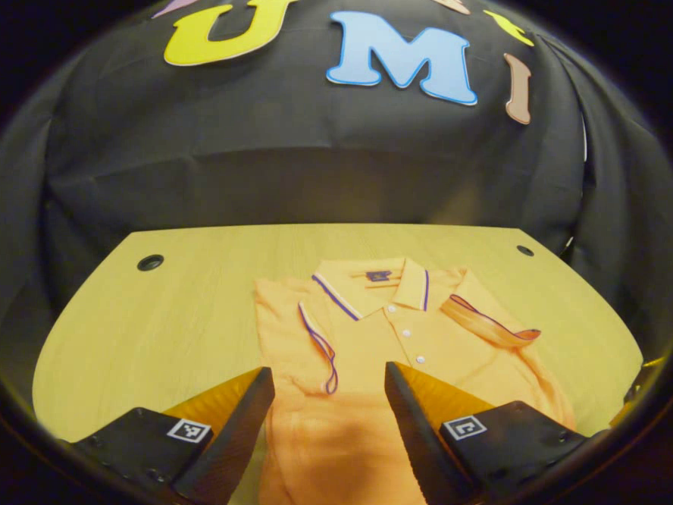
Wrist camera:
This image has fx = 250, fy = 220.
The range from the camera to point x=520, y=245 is 551 millimetres.
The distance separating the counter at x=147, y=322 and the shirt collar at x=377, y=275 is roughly 342 millimetres.
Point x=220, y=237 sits 468 millimetres from the camera.
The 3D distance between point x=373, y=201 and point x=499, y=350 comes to 451 millimetres.
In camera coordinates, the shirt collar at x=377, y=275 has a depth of 363 millimetres.
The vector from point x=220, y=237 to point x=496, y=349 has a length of 533 millimetres.
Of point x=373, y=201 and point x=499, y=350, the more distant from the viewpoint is point x=373, y=201.
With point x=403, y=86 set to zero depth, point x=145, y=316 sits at -176 millimetres.
